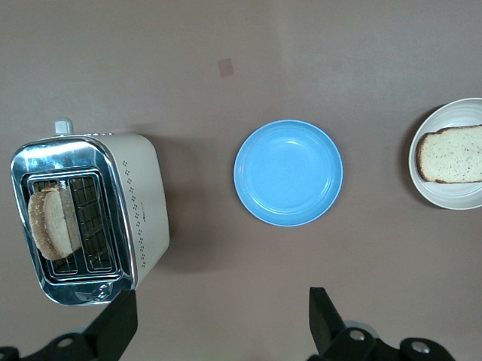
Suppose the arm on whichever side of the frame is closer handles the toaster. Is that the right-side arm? No
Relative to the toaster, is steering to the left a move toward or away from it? Toward
